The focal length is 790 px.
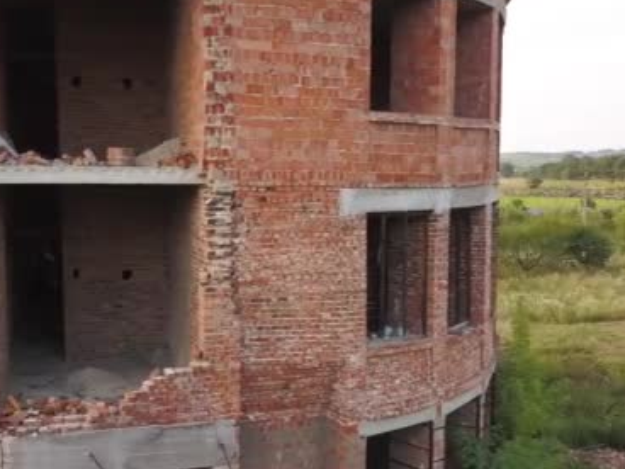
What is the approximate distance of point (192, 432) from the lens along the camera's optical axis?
8.42 metres

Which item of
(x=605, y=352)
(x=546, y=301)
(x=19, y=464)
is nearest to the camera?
(x=19, y=464)

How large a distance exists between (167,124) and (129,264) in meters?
1.98

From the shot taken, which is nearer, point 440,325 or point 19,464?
point 19,464

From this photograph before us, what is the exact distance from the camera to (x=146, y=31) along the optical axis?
1064 centimetres

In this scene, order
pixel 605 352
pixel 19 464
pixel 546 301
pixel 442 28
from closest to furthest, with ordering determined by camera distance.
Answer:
pixel 19 464
pixel 442 28
pixel 605 352
pixel 546 301

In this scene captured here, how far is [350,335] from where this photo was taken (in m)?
8.98

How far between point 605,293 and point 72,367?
106ft

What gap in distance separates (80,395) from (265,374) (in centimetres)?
226

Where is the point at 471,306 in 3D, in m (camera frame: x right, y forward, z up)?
(2.29, 11.51, -1.05)

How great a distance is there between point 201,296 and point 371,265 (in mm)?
2935

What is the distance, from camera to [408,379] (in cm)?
959

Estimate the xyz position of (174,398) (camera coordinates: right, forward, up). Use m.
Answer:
(-1.49, 8.38, -1.76)

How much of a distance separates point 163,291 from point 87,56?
335 centimetres

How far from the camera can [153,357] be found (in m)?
10.6

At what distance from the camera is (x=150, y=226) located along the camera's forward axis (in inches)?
425

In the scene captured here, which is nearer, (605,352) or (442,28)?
(442,28)

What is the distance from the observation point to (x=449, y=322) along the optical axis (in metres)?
11.4

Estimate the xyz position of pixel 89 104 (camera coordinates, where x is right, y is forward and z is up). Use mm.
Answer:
(-3037, 10583, 1767)

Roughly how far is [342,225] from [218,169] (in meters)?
1.57

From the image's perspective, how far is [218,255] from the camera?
27.3ft

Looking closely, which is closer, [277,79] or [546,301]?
[277,79]

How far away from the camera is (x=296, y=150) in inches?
338
